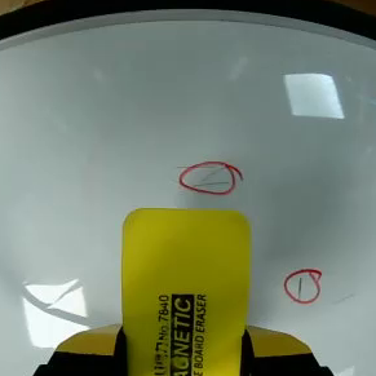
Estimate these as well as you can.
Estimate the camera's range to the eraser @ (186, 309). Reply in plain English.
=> 90 mm from the camera.
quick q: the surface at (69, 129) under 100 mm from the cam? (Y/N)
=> N
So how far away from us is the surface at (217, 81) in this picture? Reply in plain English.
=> Estimated at 201 mm.
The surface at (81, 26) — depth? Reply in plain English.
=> Maybe 204 mm.
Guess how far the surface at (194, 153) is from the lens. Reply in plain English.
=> It's about 190 mm away.
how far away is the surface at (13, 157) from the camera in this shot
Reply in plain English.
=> The depth is 181 mm.
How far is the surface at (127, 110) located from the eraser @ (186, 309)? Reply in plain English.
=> I'd say 150 mm.
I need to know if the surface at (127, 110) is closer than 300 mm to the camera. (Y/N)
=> Y
